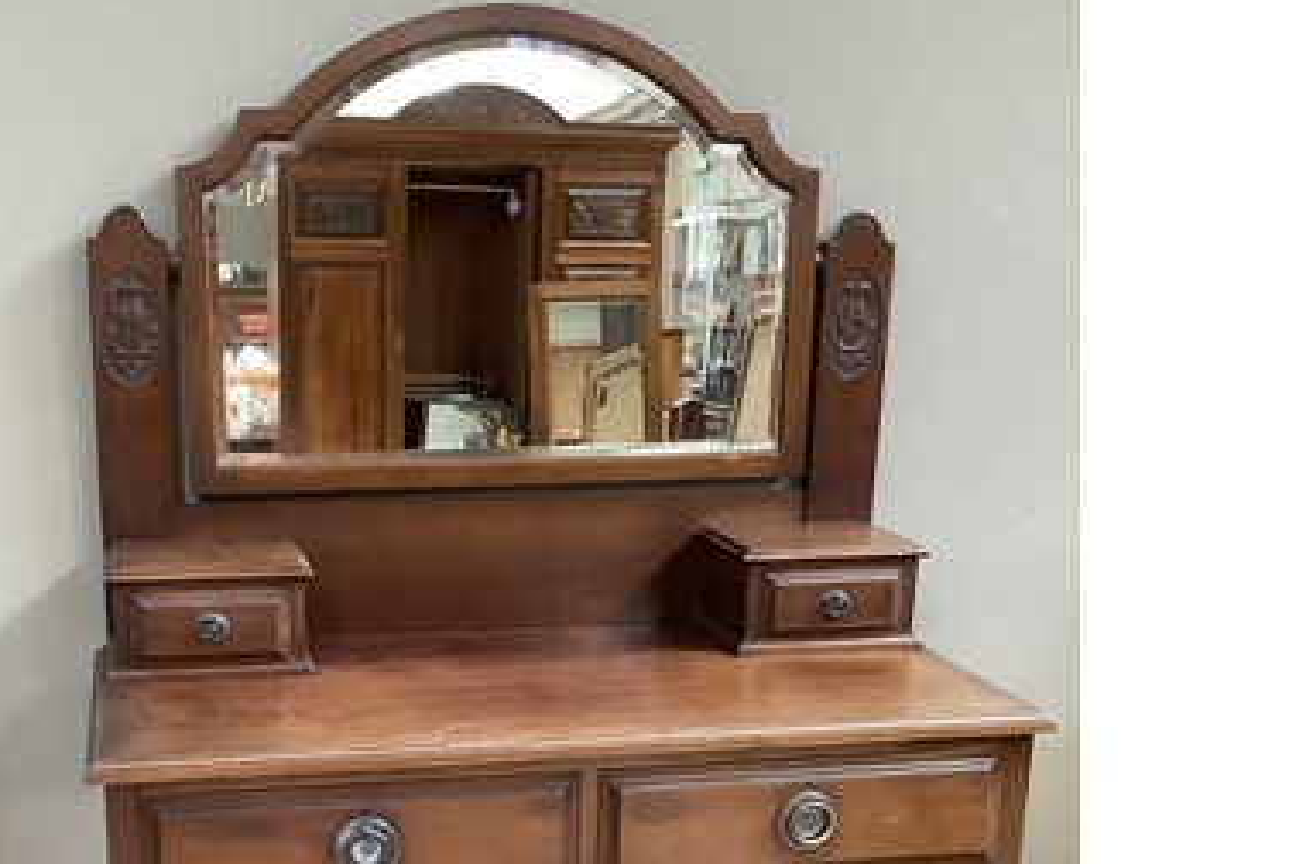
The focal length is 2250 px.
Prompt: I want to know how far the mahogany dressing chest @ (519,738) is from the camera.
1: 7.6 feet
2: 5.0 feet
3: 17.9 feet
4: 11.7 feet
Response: 1

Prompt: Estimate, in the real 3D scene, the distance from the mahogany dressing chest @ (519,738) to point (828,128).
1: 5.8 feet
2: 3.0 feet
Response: 2

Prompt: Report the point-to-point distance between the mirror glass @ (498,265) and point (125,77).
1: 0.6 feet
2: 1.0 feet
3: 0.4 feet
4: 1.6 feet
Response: 4

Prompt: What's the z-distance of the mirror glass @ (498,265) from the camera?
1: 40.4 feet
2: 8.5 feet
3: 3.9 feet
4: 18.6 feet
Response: 2

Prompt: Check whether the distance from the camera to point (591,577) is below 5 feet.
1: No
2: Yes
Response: 1

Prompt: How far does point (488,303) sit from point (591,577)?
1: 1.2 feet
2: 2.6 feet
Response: 1

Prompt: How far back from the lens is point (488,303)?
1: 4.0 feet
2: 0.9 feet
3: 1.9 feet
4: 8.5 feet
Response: 4

